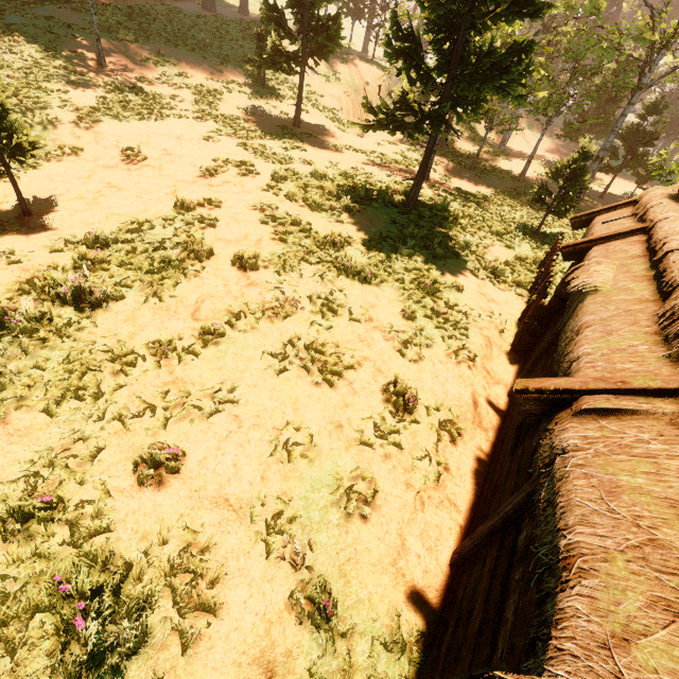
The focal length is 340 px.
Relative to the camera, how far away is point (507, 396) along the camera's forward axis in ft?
24.7

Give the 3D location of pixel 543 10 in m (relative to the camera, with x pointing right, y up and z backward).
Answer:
(4.62, 7.45, -7.68)

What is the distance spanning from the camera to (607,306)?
141 inches

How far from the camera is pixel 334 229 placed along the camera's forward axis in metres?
10.4

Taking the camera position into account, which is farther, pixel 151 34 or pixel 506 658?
pixel 151 34

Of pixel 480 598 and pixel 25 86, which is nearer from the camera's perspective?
pixel 480 598

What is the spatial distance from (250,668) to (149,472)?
2.38 m

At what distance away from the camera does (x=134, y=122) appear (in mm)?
13945

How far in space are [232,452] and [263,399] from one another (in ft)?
3.39

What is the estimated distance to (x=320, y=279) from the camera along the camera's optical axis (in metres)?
8.35

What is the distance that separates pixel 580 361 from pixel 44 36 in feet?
81.7

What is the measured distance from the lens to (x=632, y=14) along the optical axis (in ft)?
234

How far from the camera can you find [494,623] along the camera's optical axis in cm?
287

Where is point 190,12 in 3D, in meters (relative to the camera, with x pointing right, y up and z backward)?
(-10.34, 22.70, -23.55)

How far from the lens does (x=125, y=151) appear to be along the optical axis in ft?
40.1

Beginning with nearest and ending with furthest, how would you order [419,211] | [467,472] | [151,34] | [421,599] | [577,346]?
[577,346]
[421,599]
[467,472]
[419,211]
[151,34]

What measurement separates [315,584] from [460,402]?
4.21 meters

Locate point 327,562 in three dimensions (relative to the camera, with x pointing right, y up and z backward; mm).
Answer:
(-153, -2798, -4254)

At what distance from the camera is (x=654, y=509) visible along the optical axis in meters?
1.69

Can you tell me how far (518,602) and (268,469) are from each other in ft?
10.6

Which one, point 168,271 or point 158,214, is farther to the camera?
point 158,214

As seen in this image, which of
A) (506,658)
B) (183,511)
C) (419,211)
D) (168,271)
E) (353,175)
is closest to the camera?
(506,658)

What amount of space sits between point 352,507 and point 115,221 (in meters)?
9.14
